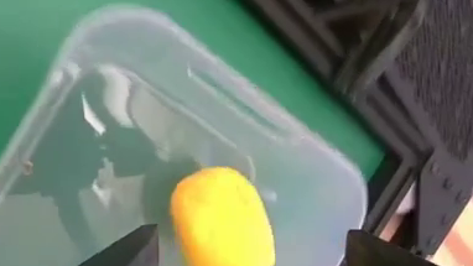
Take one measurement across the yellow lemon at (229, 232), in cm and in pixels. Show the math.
Actual size ≈ 4.2 cm
Edges: (181, 247), (268, 221)
Size in the image = √((268 - 181)² + (247 - 221)²) = 91 px
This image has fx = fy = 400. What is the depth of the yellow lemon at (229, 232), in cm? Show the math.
Distance from the camera = focal length × actual size / size in the image = 400 × 4.2 / 91 = 18.5 cm
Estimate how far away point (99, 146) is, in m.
0.20
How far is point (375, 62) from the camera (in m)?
0.22
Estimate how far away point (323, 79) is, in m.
0.24
